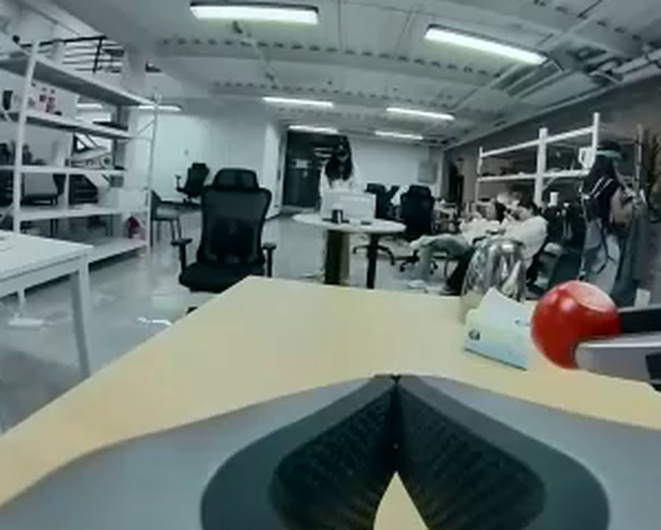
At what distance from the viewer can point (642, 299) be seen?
2.085 meters

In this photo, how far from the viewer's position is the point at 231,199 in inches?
91.10

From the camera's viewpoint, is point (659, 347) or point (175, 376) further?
point (175, 376)

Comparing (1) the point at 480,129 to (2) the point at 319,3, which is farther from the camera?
(1) the point at 480,129

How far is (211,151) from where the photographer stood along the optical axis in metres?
5.128

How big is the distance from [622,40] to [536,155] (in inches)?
72.38

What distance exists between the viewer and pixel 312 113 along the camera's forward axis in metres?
4.956

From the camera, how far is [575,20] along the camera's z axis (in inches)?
77.31

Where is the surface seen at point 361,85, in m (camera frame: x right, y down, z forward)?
(0.403, -2.677, 4.499)

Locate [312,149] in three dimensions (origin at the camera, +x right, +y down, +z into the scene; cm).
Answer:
(-32.5, -190.5, 530.9)

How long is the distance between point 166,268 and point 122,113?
2008 mm

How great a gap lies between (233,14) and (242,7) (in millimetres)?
159

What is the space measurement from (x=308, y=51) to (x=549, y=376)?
4.556 metres

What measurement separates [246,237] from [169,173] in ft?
12.364

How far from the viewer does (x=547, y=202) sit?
3.248m

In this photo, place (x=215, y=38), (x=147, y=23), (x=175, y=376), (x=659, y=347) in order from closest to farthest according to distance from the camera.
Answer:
(x=659, y=347), (x=175, y=376), (x=147, y=23), (x=215, y=38)

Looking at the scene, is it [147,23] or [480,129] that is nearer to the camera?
[147,23]

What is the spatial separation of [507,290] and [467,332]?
14.8 centimetres

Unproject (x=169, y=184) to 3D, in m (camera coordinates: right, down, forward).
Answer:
(-2.681, -1.260, 5.242)

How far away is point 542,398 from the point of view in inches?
17.17

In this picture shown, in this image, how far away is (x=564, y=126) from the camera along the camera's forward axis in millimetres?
3536

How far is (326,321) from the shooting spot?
726mm

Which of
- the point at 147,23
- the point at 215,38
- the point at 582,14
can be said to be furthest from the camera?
the point at 215,38
